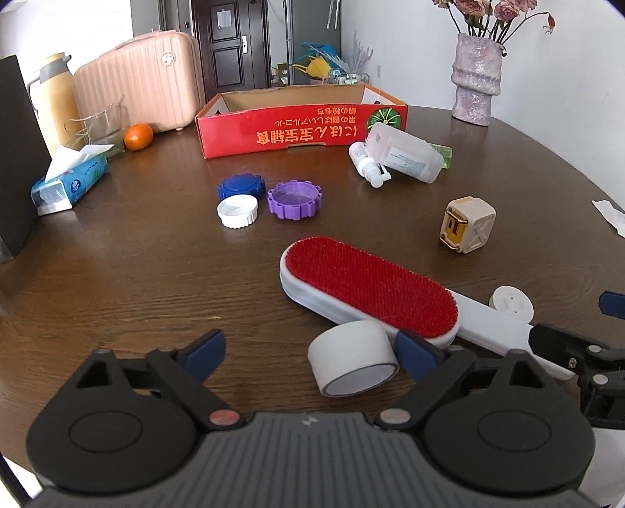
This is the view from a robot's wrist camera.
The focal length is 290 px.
Operator: In terms of distance to the camera, which is greater: the tissue pack at (70, 183) or the white tape roll at (353, 358)? Answer in a sentence.
Robot: Of the tissue pack at (70, 183) and the white tape roll at (353, 358), the more remote from the camera is the tissue pack.
Operator: What's the distance from my viewpoint to the red cardboard box at (300, 129)? Report lengths in centimeters. Answer in a sentence.
Robot: The distance from the camera to the red cardboard box at (300, 129) comes out to 40.9 centimetres.
Operator: So how far away from us is pixel (377, 20) in this picture? Report lengths in centimeters. Answer in a sentence.
Robot: Pixel (377, 20) appears at a camera distance of 147.7 centimetres.
Operator: camera to the red lint brush at (371, 289) distance pls
Report lengths in centimeters. Answer in a sentence.
Robot: Judging by eye, the red lint brush at (371, 289) is 18.2 centimetres from the camera.
